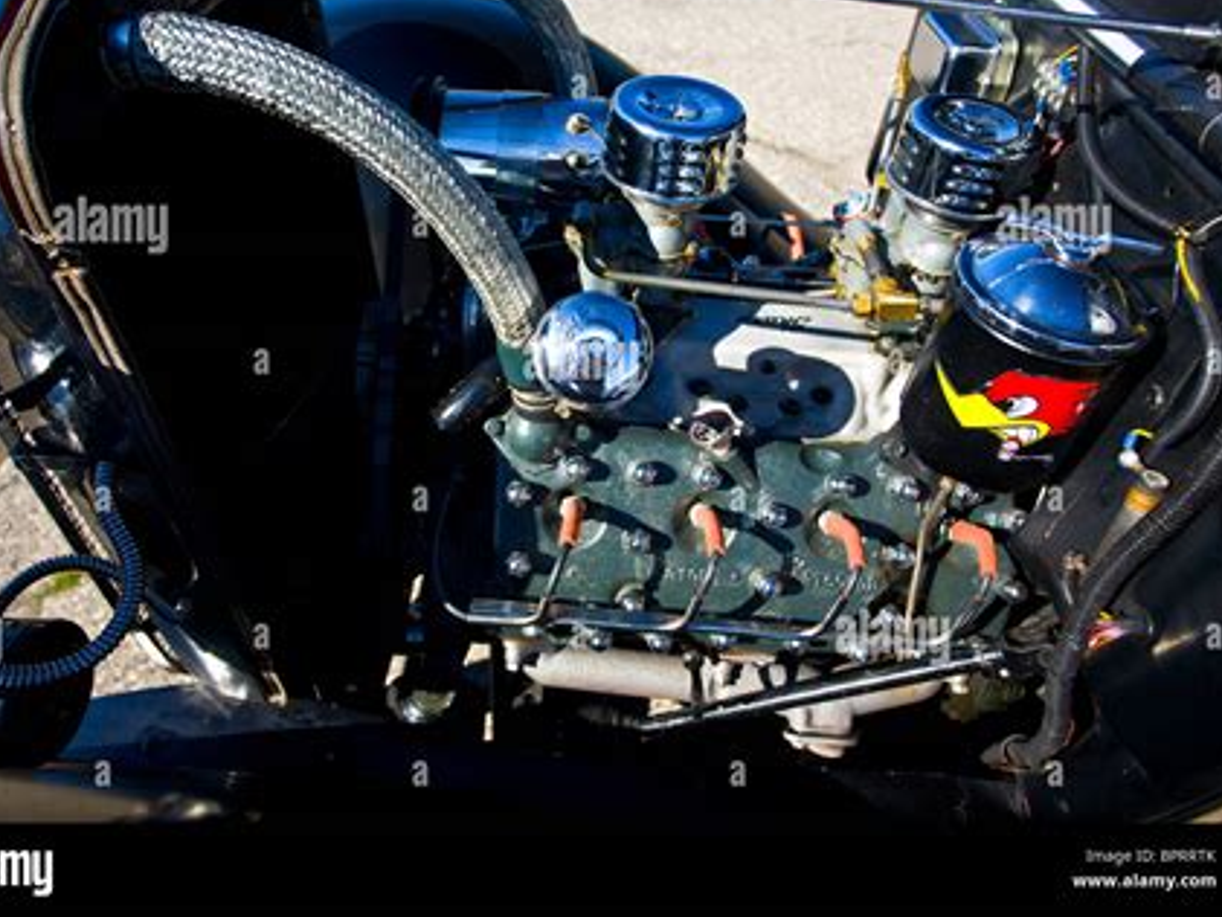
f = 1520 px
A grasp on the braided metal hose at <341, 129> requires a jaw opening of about 50 millimeters.
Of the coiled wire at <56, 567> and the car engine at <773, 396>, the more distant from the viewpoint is the car engine.
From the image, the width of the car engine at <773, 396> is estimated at 653 millimeters.
